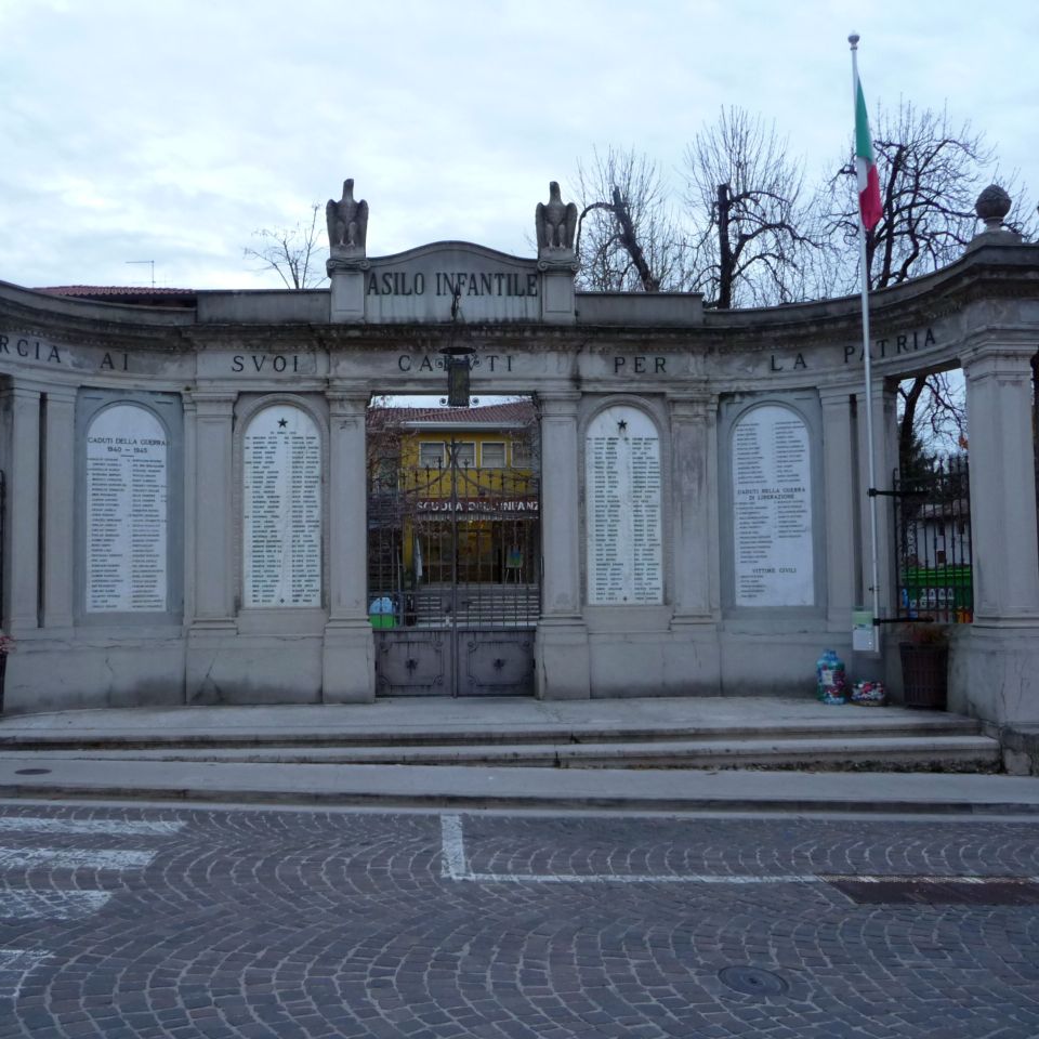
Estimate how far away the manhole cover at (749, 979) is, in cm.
527.7
